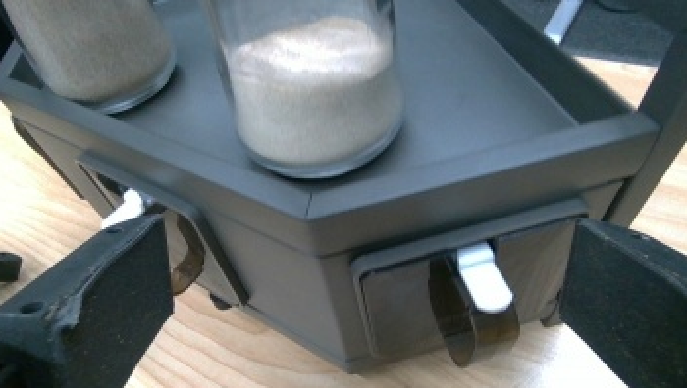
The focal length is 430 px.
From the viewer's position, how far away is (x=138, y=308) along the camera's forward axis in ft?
0.25

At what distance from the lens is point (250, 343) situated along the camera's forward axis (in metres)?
0.23

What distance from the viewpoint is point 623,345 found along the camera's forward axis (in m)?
0.08

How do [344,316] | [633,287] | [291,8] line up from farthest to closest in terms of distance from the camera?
[344,316], [291,8], [633,287]

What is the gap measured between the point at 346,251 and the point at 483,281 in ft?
0.14

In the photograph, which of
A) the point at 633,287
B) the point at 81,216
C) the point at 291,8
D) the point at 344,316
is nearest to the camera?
the point at 633,287

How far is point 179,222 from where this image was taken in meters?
0.17

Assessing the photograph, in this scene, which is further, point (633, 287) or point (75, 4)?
point (75, 4)

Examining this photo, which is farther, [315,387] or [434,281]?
[315,387]

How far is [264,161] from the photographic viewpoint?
0.496ft

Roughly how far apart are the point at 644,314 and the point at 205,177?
0.385ft

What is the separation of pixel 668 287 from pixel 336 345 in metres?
0.13

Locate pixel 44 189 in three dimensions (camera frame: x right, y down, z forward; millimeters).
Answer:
(-268, -4, 370)

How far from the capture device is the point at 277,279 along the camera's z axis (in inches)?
6.42

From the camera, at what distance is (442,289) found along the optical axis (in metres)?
0.15

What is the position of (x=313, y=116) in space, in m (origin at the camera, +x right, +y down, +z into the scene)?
(-0.010, -0.024, 0.132)

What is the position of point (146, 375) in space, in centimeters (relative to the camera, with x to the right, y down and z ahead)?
(-10.9, 10.0, 22.9)

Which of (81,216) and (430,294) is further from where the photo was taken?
(81,216)

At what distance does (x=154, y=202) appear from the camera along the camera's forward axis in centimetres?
16.3

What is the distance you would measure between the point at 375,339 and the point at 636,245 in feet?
0.36

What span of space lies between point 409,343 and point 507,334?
52 mm

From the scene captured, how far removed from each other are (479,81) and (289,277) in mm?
113

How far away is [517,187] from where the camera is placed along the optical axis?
0.423 ft
